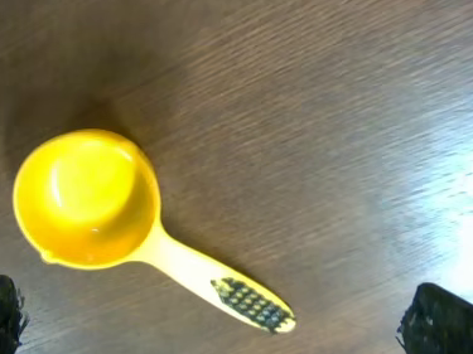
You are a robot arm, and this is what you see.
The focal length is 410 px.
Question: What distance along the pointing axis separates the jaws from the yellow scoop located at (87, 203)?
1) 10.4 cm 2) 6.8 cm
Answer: 1)

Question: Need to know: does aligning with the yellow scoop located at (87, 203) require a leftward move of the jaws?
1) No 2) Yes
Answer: 2)

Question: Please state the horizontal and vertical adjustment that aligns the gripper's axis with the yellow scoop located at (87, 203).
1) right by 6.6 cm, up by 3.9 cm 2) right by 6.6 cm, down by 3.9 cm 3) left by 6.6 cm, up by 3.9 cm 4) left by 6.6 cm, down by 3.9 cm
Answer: 4)

